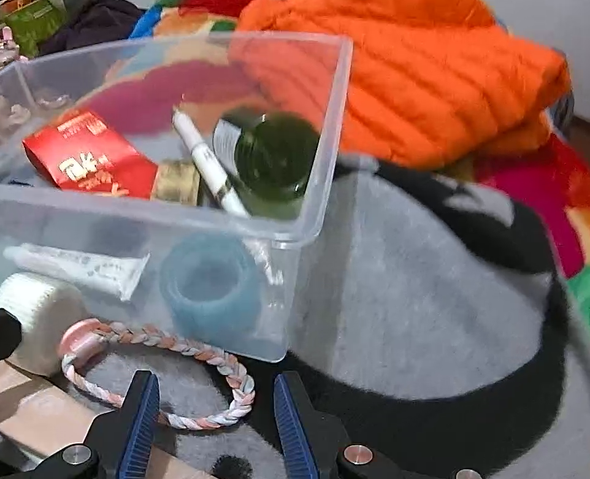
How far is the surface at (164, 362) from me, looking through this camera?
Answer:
133 millimetres
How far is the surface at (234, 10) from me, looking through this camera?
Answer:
636 millimetres
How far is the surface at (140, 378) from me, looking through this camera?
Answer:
100 millimetres
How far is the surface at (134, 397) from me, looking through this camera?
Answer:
89 millimetres
